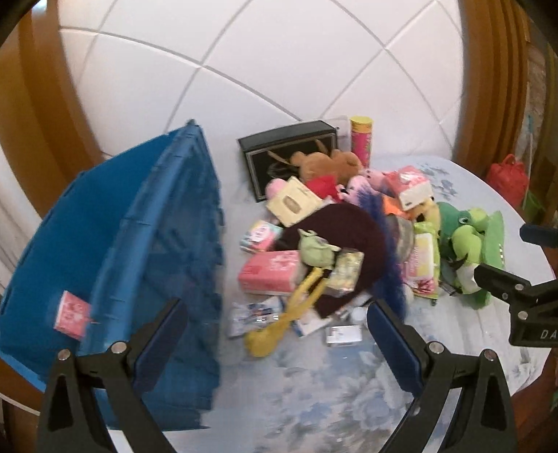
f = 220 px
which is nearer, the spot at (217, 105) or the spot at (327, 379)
The spot at (327, 379).
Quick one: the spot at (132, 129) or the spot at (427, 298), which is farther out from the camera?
The spot at (132, 129).
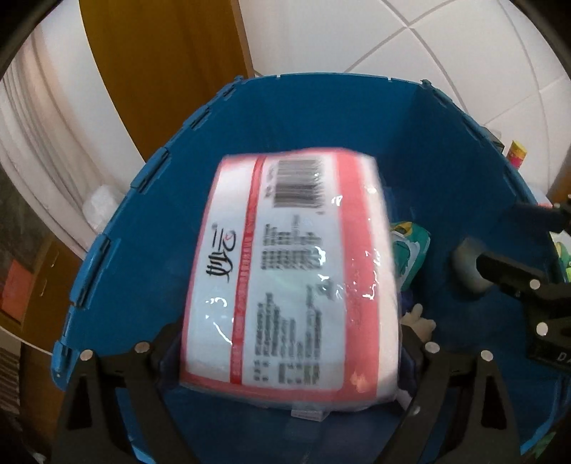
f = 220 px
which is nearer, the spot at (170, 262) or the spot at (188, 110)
The spot at (170, 262).
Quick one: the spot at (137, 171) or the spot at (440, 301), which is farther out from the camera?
The spot at (137, 171).
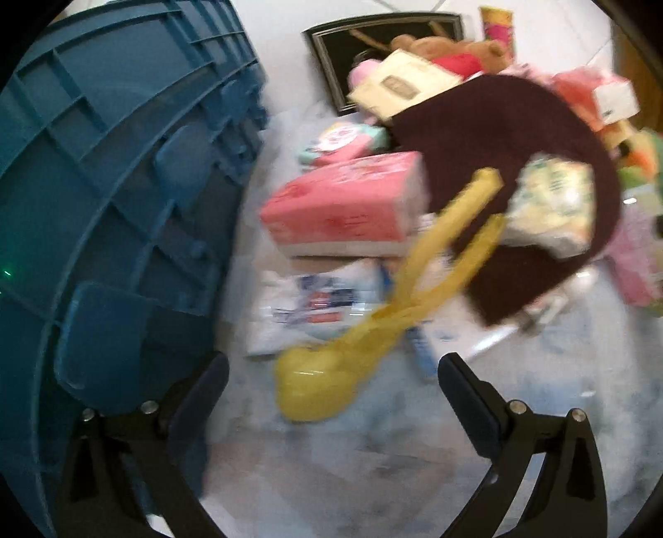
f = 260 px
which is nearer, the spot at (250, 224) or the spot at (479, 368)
The spot at (479, 368).
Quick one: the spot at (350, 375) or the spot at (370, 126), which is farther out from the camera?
The spot at (370, 126).
